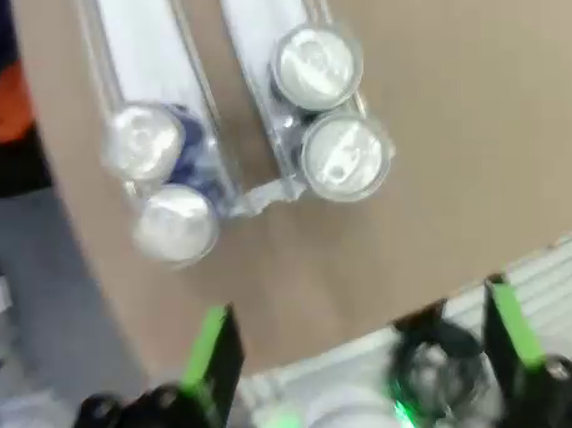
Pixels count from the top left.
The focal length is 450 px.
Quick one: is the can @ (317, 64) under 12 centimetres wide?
Yes

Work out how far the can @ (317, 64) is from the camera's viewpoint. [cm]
I'd say 25.8 centimetres.

